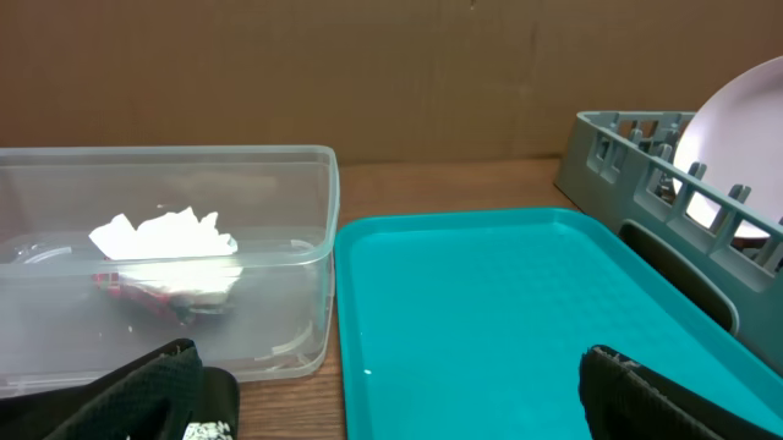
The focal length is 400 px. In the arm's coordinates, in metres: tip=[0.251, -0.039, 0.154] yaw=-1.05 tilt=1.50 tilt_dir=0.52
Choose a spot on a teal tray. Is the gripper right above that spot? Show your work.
Teal tray: at (489, 319)
Going straight down, the gripper lands: below the image
Offset right in the image ≈ 0.089 m
Offset up in the image ≈ 0.183 m
Image right, in the arm's axes = (cos(yaw), sin(yaw)) = (cos(-1.05), sin(-1.05)) = (0.498, -0.867)
Image up, in the arm's axes = (-sin(yaw), cos(yaw)) = (0.867, 0.498)
Move = offset right × image right + offset up × image up = 0.089 × (0.498, -0.867) + 0.183 × (0.867, 0.498) = (0.203, 0.014) m
New position = tip + move = (0.251, -0.039) + (0.203, 0.014) = (0.454, -0.025) m
Length of the move = √(0.203² + 0.014²) = 0.203 m
Lined up (within 0.02 m)? 0.203 ≥ 0.02, so no
